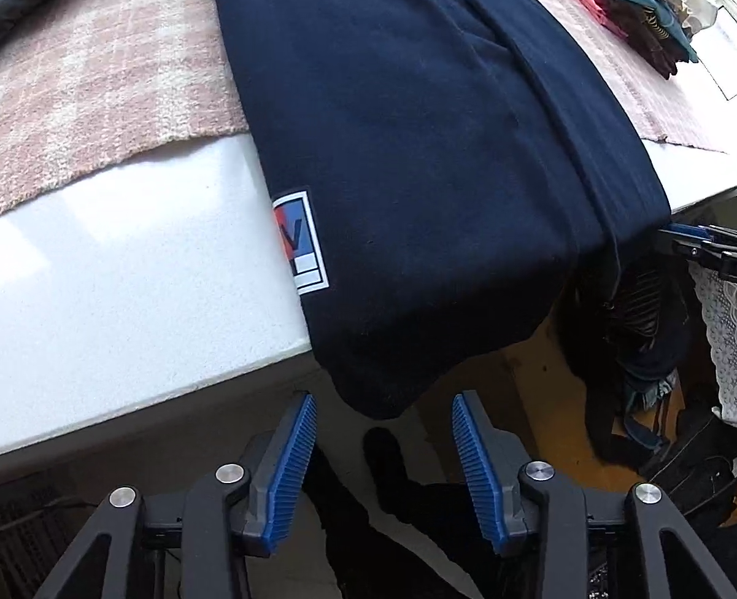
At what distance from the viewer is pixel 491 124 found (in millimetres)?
154

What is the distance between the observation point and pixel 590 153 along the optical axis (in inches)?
7.10

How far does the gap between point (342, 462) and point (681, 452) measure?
101.7 cm

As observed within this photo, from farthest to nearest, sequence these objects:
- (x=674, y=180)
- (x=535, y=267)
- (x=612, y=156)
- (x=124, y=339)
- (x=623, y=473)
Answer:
(x=623, y=473) → (x=674, y=180) → (x=612, y=156) → (x=535, y=267) → (x=124, y=339)

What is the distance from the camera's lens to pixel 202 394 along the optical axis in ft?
0.377

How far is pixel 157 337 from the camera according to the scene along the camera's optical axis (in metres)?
0.110

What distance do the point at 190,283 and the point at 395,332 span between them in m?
0.073

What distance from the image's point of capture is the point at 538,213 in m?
0.148

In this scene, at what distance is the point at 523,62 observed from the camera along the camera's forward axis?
7.11 inches

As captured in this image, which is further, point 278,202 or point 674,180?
point 674,180

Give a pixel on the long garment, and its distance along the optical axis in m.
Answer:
(404,118), 0.142 m

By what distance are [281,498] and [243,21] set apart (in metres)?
0.193

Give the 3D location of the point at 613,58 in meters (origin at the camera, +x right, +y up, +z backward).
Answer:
(0.275, 0.279, -0.297)

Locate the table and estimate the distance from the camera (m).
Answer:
(84,302), 0.103 m

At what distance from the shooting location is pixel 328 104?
0.136 m

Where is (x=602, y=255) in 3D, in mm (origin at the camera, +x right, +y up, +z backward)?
(127, 25, -177)

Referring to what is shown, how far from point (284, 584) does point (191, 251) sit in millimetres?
837

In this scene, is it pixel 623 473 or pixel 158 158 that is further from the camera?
pixel 623 473

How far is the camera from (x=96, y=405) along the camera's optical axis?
0.097 metres
